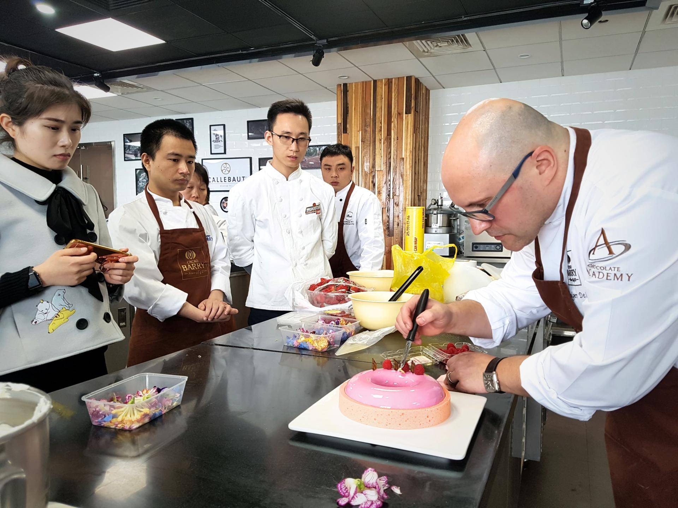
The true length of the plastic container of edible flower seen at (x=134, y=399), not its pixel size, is sixteen centimetres.
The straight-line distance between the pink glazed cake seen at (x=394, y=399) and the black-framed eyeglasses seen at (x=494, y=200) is thirty-seven centimetres.
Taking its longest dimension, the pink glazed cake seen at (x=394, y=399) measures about seventeen centimetres.
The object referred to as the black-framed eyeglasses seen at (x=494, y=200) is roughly sixteen centimetres long.
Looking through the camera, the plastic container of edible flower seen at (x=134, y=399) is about one hundred six centimetres away.
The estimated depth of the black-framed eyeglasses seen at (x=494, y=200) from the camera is one hundred twelve centimetres.
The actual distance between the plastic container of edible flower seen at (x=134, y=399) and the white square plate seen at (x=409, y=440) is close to forty-four centimetres.
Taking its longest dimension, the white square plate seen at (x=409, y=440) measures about twenty-eight centimetres.
